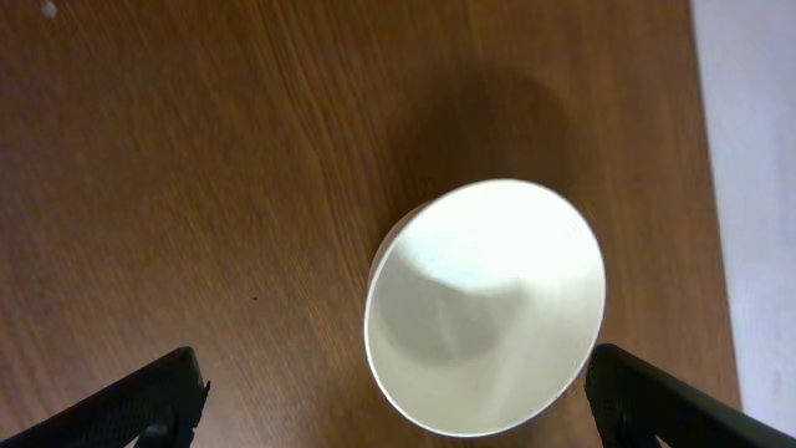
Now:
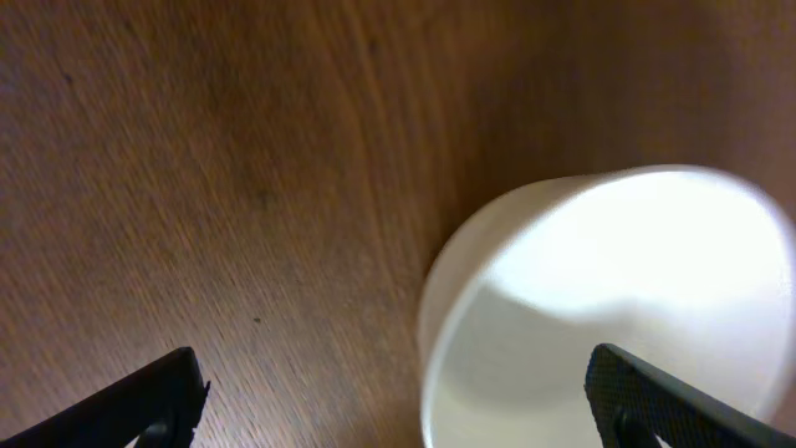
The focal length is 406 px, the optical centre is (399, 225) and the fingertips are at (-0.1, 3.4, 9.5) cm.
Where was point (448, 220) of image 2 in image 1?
[383, 225]
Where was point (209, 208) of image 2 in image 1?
[223, 223]
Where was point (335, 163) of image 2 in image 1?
[305, 191]
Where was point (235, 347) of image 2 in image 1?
[239, 318]
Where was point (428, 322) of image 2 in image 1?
[372, 295]
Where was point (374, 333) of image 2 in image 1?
[337, 307]
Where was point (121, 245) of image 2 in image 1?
[165, 250]
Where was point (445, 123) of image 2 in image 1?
[375, 160]
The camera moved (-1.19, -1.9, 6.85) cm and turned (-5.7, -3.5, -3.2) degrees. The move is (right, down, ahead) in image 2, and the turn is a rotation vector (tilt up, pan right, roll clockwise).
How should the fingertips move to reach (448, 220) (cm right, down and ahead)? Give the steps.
In image 1: (383, 225)
Lens distortion: small
Corrected for the turn = (383, 225) rotated by (5.7, 3.5, 3.2) degrees = (409, 184)
Disparity in x = 409 − 448 = -39 px
Pixels from centre = 409 − 399 = 10 px
Depth = (focal length × move right − pixels from centre × move ahead) ÷ disparity = (406 × (-1.19) − 10 × 6.85) ÷ (-39) = (-483.14 − 68.5) ÷ (-39) = -551.64 ÷ (-39) = 14.1 cm
Right of the camera = (x − centre x) × depth ÷ focal length = (448 − 399) × 14.1 ÷ 406 = 1.7 cm
Down from the camera = (y − centre y) × depth ÷ focal length = (220 − 225) × 14.1 ÷ 406 = -0.2 cm
From the fingertips = (right, down, depth) − fingertips = (1.7, -0.2, 14.1) − (-0.1, 3.4, 9.5) = (1.8, -3.6, 4.6) cm
Between the fingers? no
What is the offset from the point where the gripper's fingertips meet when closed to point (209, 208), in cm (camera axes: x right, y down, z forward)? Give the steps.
In image 1: (223, 223)
Lens distortion: small
Corrected for the turn = (223, 223) rotated by (5.7, 3.5, 3.2) degrees = (252, 174)
Disparity in x = 252 − 209 = 43 px
Pixels from centre = 252 − 399 = -147 px
Depth = (focal length × move right − pixels from centre × move ahead) ÷ disparity = (406 × (-1.19) − (-147) × 6.85) ÷ 43 = (-483.14 − (-1006.95)) ÷ 43 = 523.81 ÷ 43 = 12.2 cm
Right of the camera = (x − centre x) × depth ÷ focal length = (209 − 399) × 12.2 ÷ 406 = -5.7 cm
Down from the camera = (y − centre y) × depth ÷ focal length = (208 − 225) × 12.2 ÷ 406 = -0.5 cm
From the fingertips = (right, down, depth) − fingertips = (-5.7, -0.5, 12.2) − (-0.1, 3.4, 9.5) = (-5.6, -3.9, 2.7) cm
Between the fingers? no
